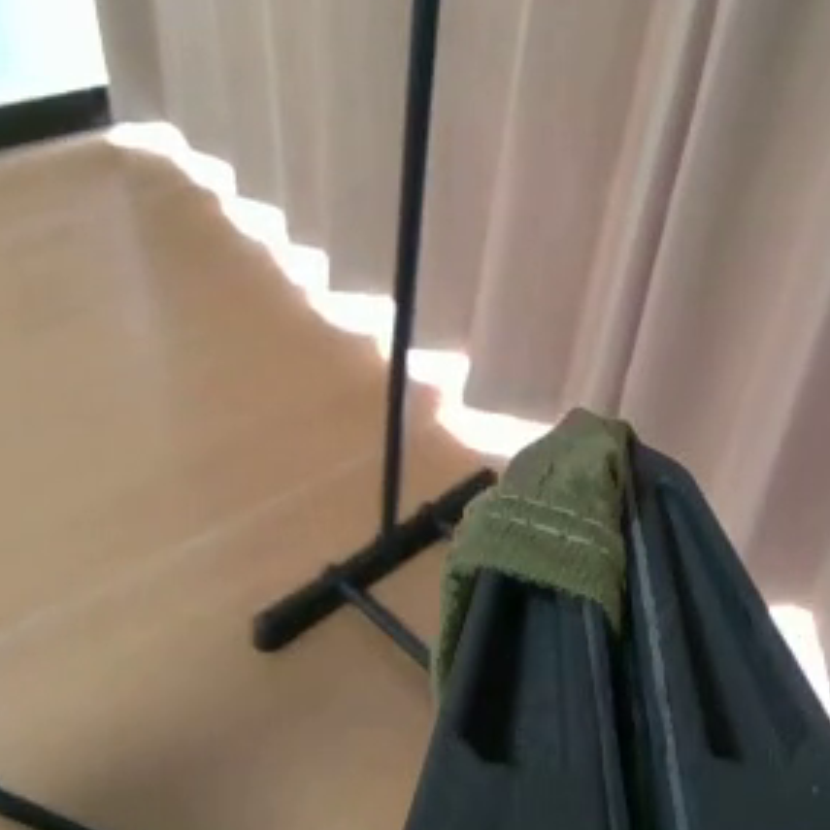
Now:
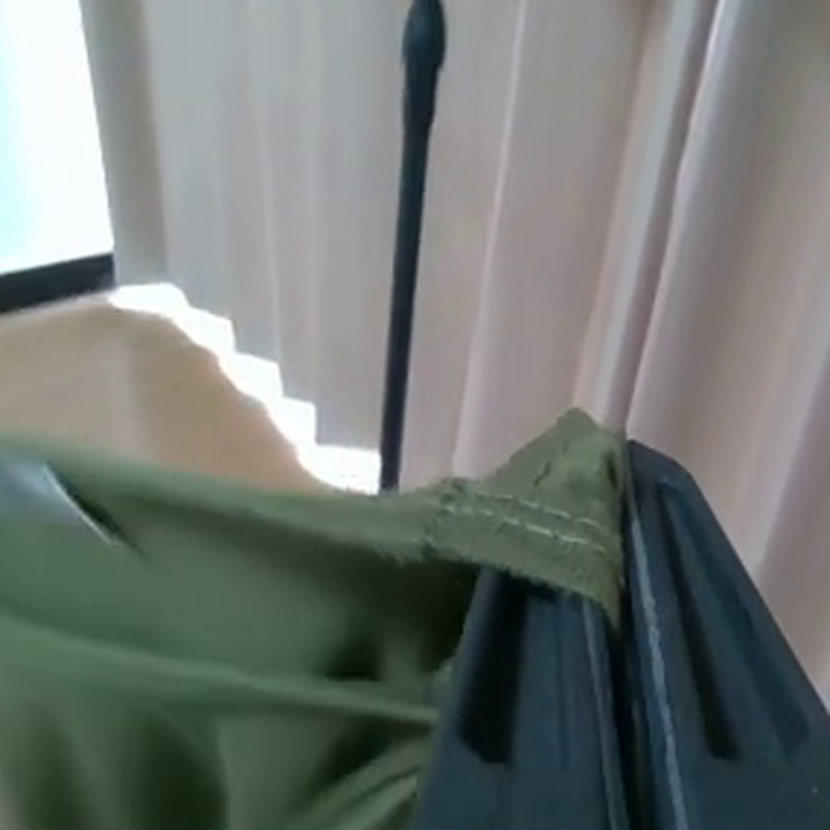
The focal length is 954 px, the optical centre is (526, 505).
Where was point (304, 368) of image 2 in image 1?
[312, 215]
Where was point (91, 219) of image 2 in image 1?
[83, 53]
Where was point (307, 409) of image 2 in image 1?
[317, 256]
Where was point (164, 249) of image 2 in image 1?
[161, 88]
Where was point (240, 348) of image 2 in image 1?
[242, 192]
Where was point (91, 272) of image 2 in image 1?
[87, 109]
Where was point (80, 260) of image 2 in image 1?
[73, 94]
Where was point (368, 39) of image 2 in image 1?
out of view
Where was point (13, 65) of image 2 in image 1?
out of view
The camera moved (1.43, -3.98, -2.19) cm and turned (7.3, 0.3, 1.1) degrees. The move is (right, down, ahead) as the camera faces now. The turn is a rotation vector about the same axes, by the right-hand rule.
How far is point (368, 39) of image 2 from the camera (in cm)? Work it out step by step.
Match in image 1: out of view, so can't triangulate
Estimated depth ≈ 97.7 cm
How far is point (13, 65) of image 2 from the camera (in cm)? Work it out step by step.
Match in image 1: out of view, so can't triangulate
Estimated depth ≈ 166.8 cm
